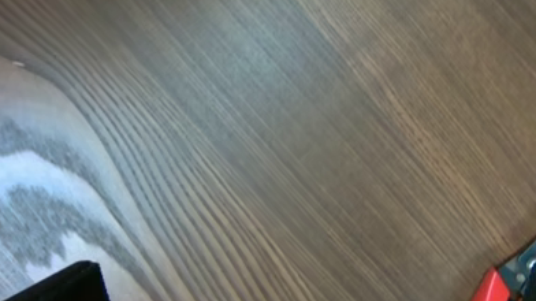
**Question:** Do I correct left or right to get aligned with the red pliers at [497, 300]? Reply in plain English.
**Answer:** From what I can see, right.

**Question:** How far forward of the tool tip is the red pliers at [497, 300], along the tool axis? Reply in plain English.
**Answer:** Roughly 0.151 metres ahead of the tips.

**Question:** tell me up or down in the wrist image to point at the red pliers at [497, 300]
Reply in plain English.
**Answer:** Head down to aim at the red pliers at [497, 300].

